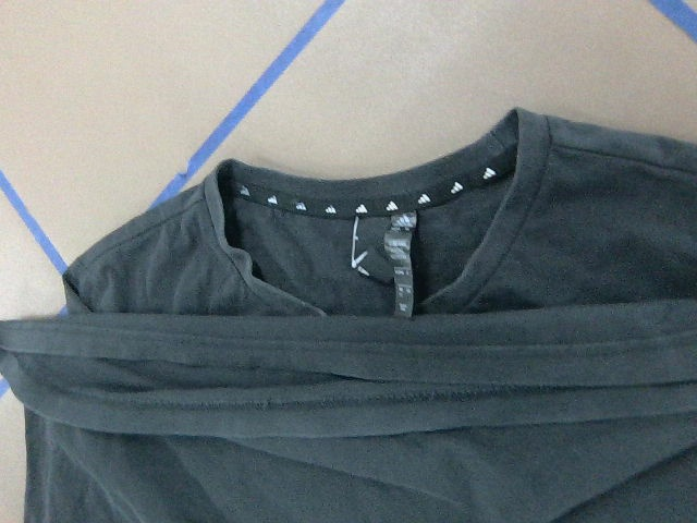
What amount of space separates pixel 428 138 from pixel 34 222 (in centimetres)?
30.9

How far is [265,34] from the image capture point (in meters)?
0.322

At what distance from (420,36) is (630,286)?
0.178 metres

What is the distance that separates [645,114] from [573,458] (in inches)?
7.06

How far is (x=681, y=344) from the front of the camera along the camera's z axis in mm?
241

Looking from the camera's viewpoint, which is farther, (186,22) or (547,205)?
(186,22)

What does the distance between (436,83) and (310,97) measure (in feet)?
0.255

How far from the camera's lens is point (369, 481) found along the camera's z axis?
0.293 meters

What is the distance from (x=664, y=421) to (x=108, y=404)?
0.338 metres

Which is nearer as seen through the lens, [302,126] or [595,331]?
[595,331]

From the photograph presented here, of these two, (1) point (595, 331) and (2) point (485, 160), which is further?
(2) point (485, 160)

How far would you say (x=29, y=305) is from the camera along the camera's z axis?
1.288 feet

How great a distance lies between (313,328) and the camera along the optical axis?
30.6 centimetres

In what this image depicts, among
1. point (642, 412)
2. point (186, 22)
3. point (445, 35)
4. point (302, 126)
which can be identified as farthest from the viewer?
point (186, 22)

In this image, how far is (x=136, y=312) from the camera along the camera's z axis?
0.357m

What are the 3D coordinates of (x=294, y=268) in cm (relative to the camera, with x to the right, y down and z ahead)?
(-3.4, 0.5, 31.3)

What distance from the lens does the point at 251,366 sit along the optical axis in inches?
12.56

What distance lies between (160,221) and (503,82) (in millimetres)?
234

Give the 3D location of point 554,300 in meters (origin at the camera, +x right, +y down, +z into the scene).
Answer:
(0.109, 0.021, 0.267)

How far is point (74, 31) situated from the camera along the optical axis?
373 mm

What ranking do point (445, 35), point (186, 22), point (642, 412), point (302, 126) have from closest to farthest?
point (642, 412) < point (445, 35) < point (302, 126) < point (186, 22)

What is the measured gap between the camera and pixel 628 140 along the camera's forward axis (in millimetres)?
253

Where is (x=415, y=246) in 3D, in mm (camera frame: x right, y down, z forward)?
(38, -7, 289)
